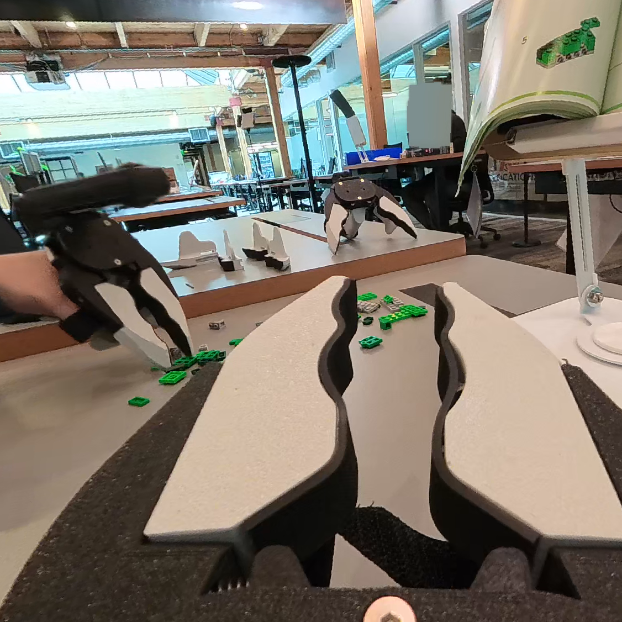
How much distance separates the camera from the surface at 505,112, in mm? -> 271 mm
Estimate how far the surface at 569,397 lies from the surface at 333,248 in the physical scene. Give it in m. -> 0.640 m
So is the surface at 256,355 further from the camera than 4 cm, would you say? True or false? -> True
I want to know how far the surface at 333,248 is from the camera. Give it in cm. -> 70.7 cm
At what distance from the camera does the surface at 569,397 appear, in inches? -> 3.0 in
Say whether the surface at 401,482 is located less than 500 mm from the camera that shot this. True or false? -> True
